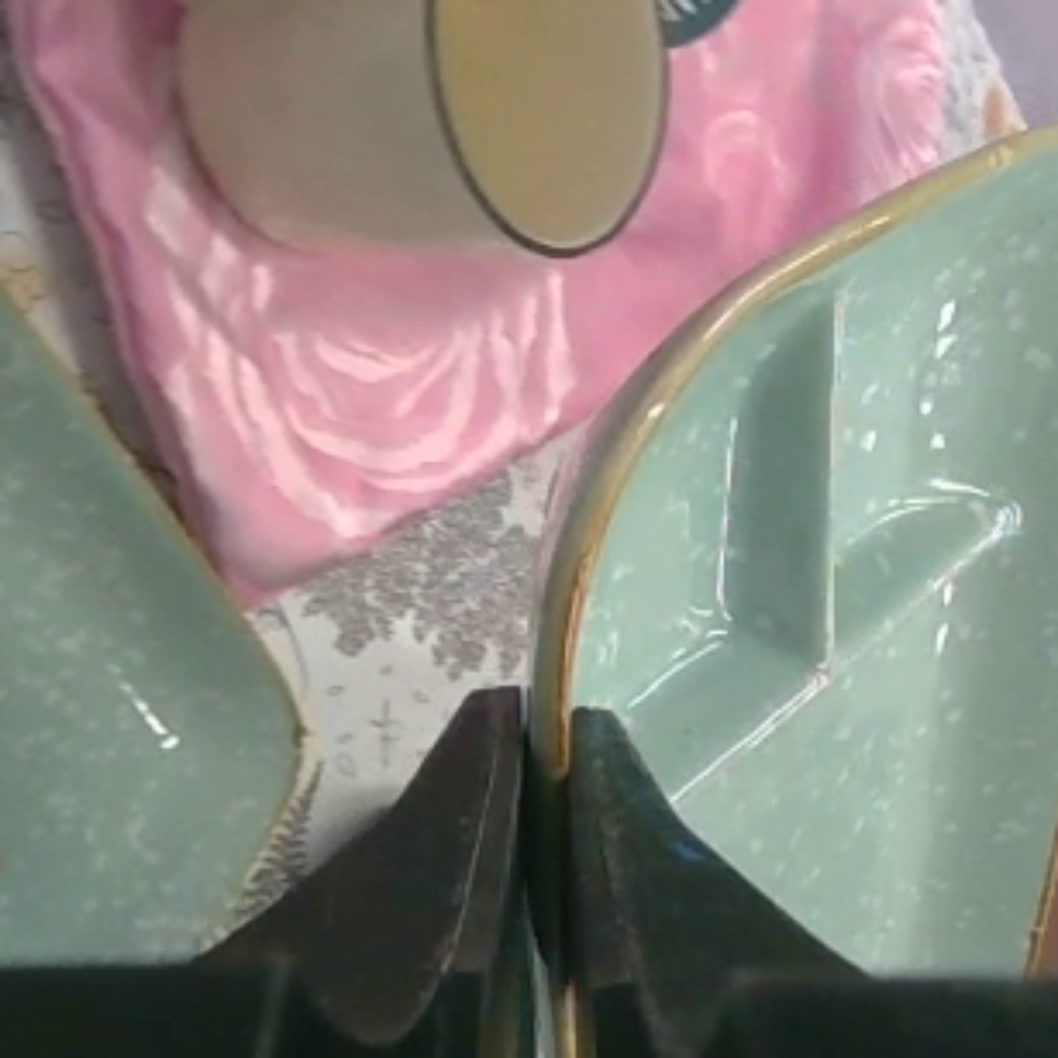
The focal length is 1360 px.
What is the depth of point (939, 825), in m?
0.22
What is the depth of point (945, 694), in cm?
21.3
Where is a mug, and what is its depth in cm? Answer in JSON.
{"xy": [429, 67], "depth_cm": 26.5}
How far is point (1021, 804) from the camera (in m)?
0.22
